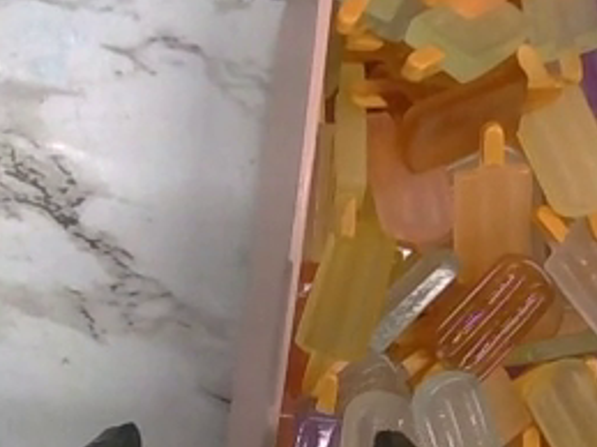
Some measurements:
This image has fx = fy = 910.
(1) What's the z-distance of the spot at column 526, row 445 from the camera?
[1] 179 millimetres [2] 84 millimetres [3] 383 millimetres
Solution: [1] 179 millimetres
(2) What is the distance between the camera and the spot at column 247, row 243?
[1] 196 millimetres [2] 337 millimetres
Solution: [1] 196 millimetres
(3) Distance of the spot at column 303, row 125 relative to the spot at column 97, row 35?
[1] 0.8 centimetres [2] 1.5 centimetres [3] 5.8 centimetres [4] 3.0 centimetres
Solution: [3] 5.8 centimetres
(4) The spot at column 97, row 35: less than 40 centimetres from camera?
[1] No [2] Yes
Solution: [2] Yes
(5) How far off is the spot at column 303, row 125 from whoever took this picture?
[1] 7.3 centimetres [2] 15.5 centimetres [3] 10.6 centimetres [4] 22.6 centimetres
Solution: [2] 15.5 centimetres
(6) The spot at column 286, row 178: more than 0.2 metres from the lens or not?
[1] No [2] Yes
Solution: [1] No
